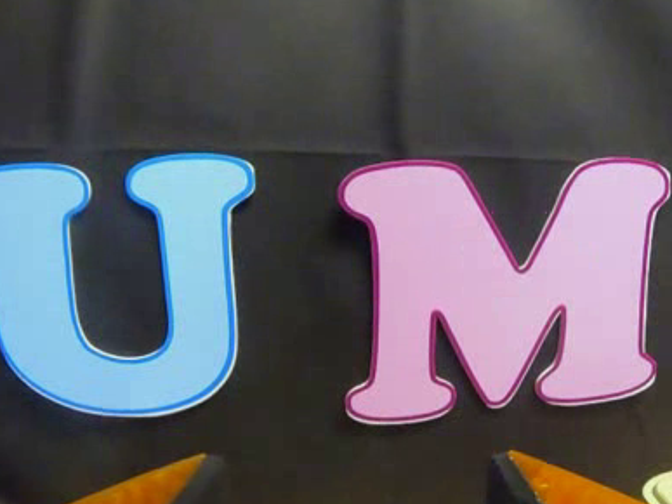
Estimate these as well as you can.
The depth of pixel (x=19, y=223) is 50.0 centimetres.
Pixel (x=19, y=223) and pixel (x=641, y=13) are 72.1 centimetres apart.
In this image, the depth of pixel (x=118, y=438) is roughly 55.7 centimetres.
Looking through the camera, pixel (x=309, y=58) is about 50.3 centimetres away.
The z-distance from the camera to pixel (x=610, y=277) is 53.3 centimetres.
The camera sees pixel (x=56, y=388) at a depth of 52.7 centimetres.
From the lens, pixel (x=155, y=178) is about 50.4 centimetres away.
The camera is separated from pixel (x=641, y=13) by 50.3 centimetres.
